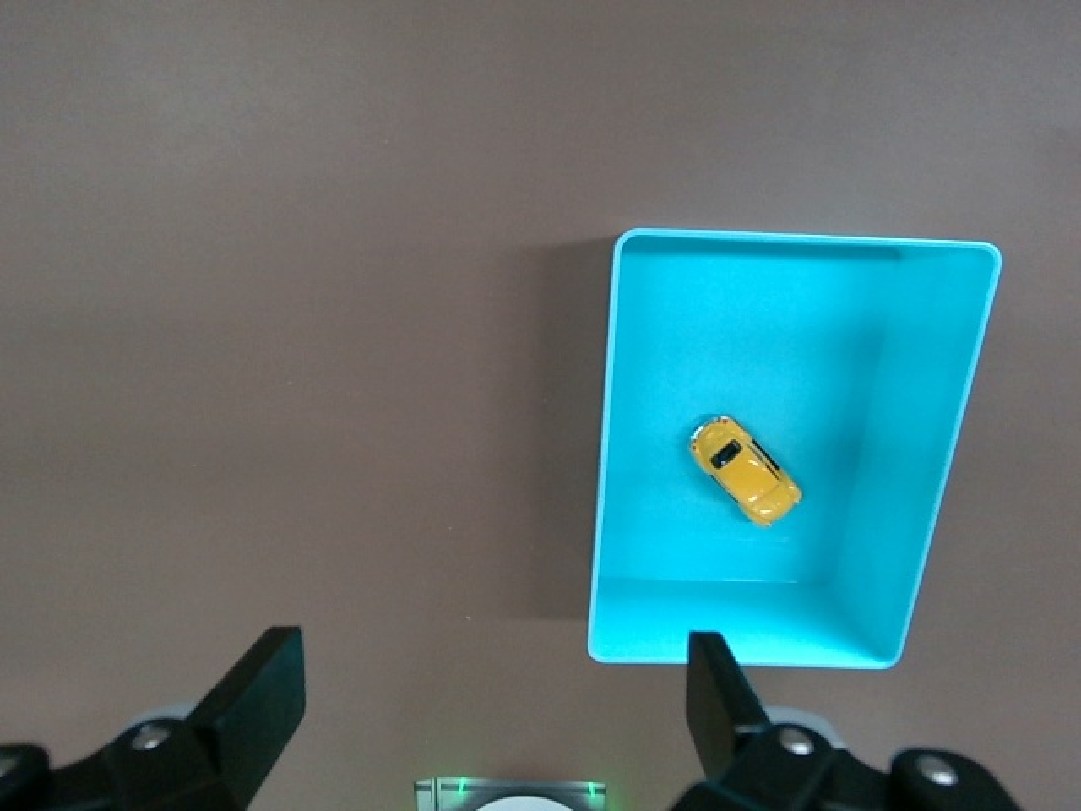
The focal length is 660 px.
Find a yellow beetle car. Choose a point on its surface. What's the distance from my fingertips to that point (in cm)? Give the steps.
Where the fingertips would meet: pixel (501, 646), depth ≈ 16.4 cm
Yellow beetle car: pixel (727, 451), depth ≈ 52.2 cm
Forward = object depth - fingertip depth = 52.2 - 16.4 = 35.8 cm
Right of the fingertips ≈ 15.6 cm
Down from the fingertips ≈ -2.5 cm
Distance = sqrt(forward^2 + right^2 + down^2) = sqrt(35.8^2 + 15.6^2 + (-2.5)^2) = 39.1 cm
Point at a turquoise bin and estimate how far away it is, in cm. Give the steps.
Location: (835, 345)
Opposite edges: (601, 439), (950, 462)
Apparent size = sqrt((950 - 601)^2 + (462 - 439)^2) = 350 px
Actual size ≈ 25.3 cm
Depth = focal length * actual size / apparent size = 660 * 25.3 / 350 = 47.7 cm
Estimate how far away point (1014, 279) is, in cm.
50.9
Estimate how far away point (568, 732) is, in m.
0.65
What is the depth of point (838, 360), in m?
0.53
